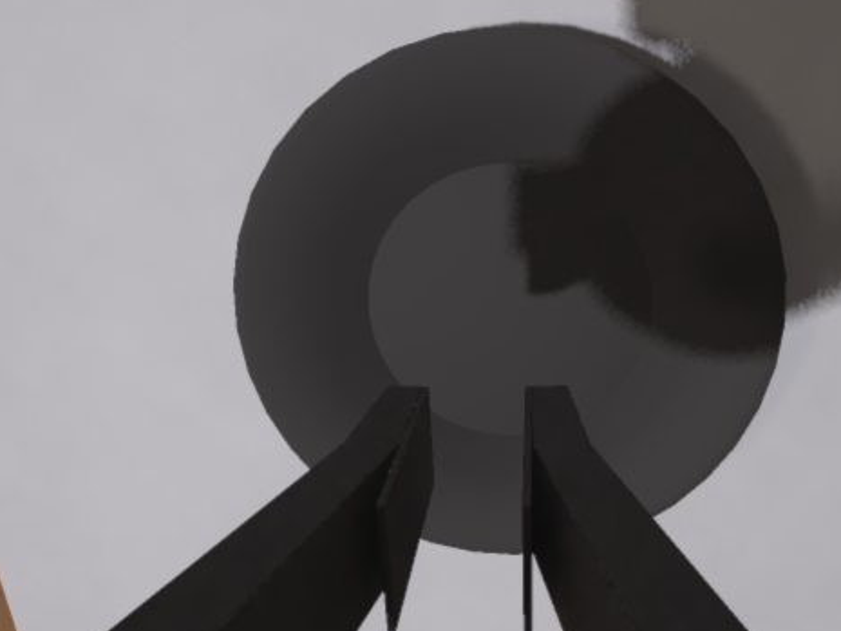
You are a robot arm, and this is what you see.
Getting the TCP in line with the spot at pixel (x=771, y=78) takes 0.07 m to the right and 0.06 m up.
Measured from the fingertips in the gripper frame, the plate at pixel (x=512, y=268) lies 0.00 m to the right, 0.01 m up and 0.08 m forward.
